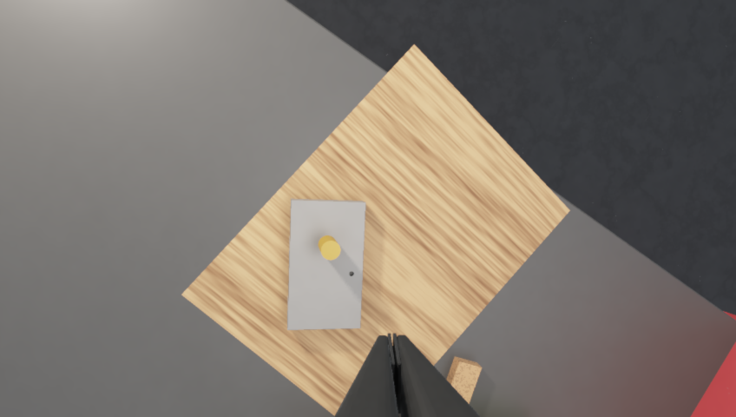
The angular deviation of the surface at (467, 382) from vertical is 90 deg.
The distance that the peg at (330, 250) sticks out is 3 centimeters.
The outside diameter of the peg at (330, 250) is 2 centimeters.
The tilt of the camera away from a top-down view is 12 deg.
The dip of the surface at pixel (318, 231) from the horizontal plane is 0 deg.
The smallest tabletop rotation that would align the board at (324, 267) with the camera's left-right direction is 87 deg.
